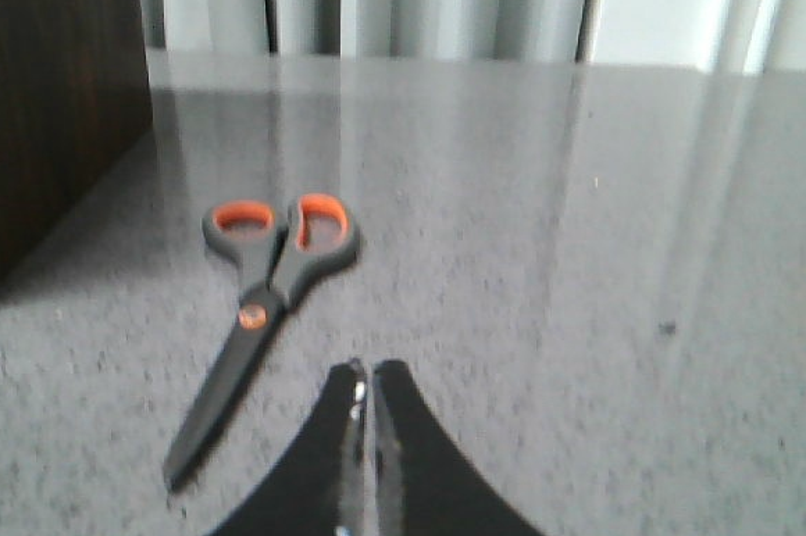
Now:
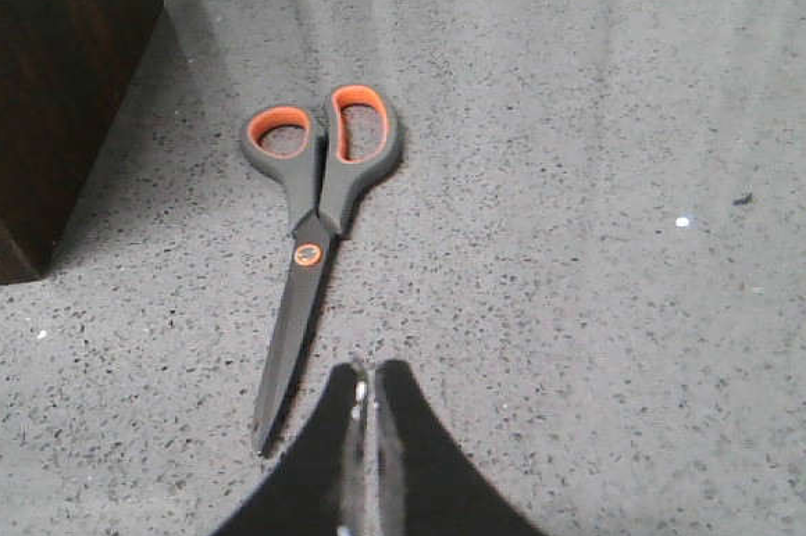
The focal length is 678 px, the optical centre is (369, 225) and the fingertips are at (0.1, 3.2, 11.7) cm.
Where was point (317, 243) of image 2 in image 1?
[264, 309]
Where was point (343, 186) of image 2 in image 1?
[298, 269]
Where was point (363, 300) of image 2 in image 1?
[300, 366]
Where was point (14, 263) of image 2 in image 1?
out of view
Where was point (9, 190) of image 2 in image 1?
out of view
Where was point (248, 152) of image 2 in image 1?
[208, 233]
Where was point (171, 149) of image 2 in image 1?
[133, 226]
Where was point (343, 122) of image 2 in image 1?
[305, 221]
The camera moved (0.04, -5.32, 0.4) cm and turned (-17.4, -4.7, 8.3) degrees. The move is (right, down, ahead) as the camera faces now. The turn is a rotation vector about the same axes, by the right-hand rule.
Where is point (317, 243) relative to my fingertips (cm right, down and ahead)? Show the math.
Match in image 1: (264, 309)
Lens distortion: small
With the camera's turn undone = (264, 309) rotated by (17.4, 4.7, -8.3) degrees = (318, 112)
Shift in y = 112 - 243 = -131 px
Pixels from centre = 112 - 225 = -113 px
Depth = (focal length * move down - pixels from centre * move ahead) / shift = (678 * (-5.32) - (-113) * 0.4) / (-131) = (-3606.96 - (-45.2)) / (-131) = -3561.76 / (-131) = 27.2 cm
Right of the camera = (x - centre x) * depth / focal length = (317 - 369) * 27.2 / 678 = -2.1 cm
Down from the camera = (y - centre y) * depth / focal length = (243 - 225) * 27.2 / 678 = 0.7 cm
Offset = (right, down, depth) - fingertips = (-2.1, 0.7, 27.2) - (0.1, 3.2, 11.7) = (-2.2, -2.5, 15.5) cm
Would closing now pinch that exact spot? no
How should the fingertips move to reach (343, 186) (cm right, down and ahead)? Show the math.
Match in image 1: (298, 269)
Lens distortion: small
With the camera's turn undone = (298, 269) rotated by (17.4, 4.7, -8.3) degrees = (345, 67)
Shift in y = 67 - 186 = -119 px
Pixels from centre = 67 - 225 = -158 px
Depth = (focal length * move down - pixels from centre * move ahead) / shift = (678 * (-5.32) - (-158) * 0.4) / (-119) = (-3606.96 - (-63.2)) / (-119) = -3543.76 / (-119) = 29.8 cm
Right of the camera = (x - centre x) * depth / focal length = (343 - 369) * 29.8 / 678 = -1.1 cm
Down from the camera = (y - centre y) * depth / focal length = (186 - 225) * 29.8 / 678 = -1.7 cm
Offset = (right, down, depth) - fingertips = (-1.1, -1.7, 29.8) - (0.1, 3.2, 11.7) = (-1.2, -4.9, 18.1) cm
Would closing now pinch that exact spot? no
